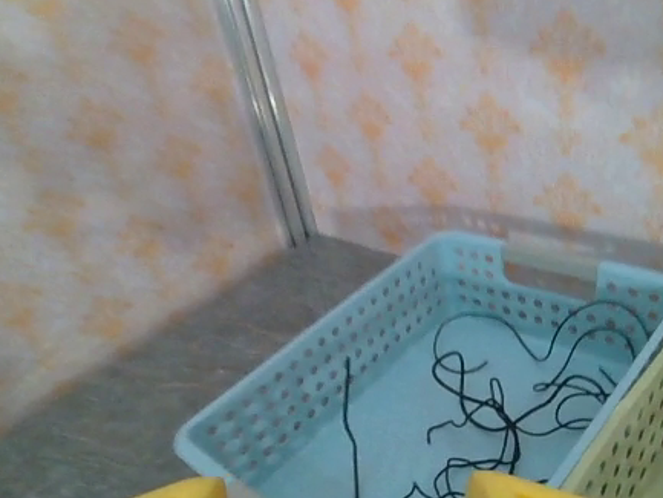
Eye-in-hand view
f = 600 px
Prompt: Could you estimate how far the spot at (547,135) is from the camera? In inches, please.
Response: 18.7 in

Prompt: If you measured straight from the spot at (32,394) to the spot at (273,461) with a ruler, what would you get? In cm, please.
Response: 31.3 cm

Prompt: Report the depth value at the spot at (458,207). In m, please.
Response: 0.580 m

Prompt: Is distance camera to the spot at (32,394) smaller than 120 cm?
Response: Yes

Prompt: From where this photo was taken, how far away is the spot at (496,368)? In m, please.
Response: 0.470 m

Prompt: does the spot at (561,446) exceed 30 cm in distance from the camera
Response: Yes

